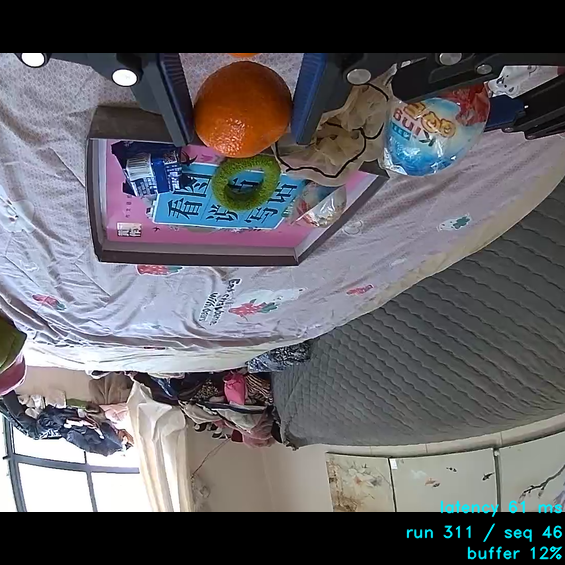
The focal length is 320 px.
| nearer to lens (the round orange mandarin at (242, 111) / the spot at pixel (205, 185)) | The round orange mandarin at (242, 111) |
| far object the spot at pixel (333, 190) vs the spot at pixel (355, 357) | The spot at pixel (355, 357) |
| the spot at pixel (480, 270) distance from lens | 74.8 cm |
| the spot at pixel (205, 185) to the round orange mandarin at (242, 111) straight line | 23.1 cm |
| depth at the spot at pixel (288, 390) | 170.9 cm |
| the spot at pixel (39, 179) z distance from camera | 23.4 cm |
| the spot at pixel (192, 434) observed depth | 241.9 cm |
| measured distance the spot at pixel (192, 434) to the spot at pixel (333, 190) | 266.6 cm |
